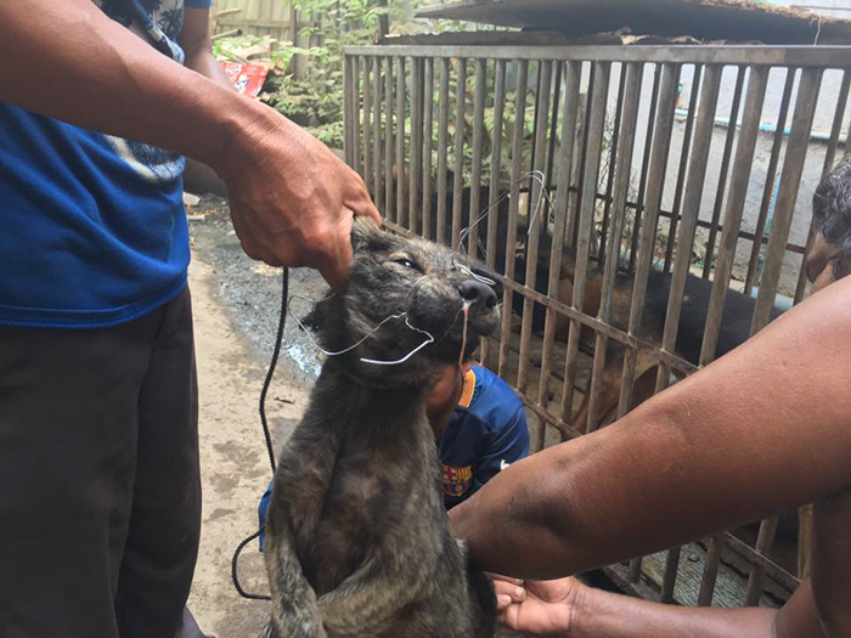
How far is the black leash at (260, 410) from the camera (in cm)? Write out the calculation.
Edges: (283, 267), (260, 599)
Actual size ≈ 30.3 cm
Size in pixels = sqrt((283 - 260)^2 + (599 - 267)^2) = 333 px
Focal length ≈ 700 px
Distance = focal length * actual size / size in pixels = 700 * 30.3 / 333 = 63.7 cm
